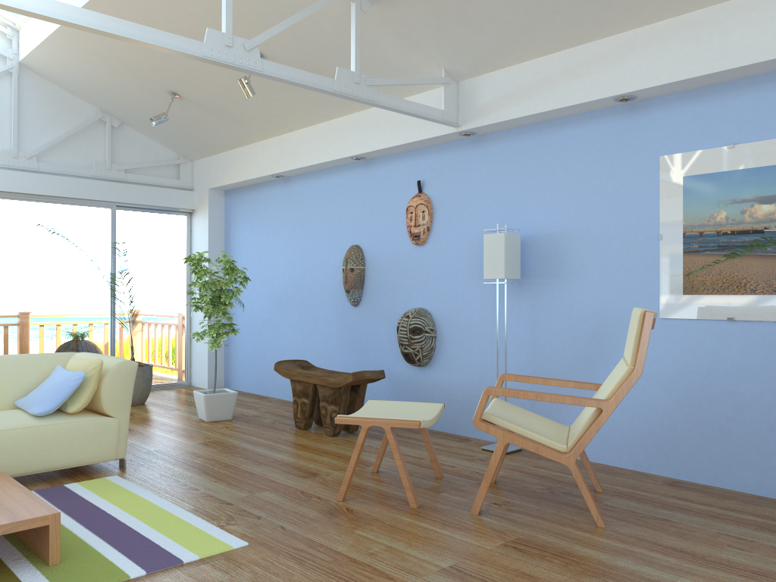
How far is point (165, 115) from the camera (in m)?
6.071
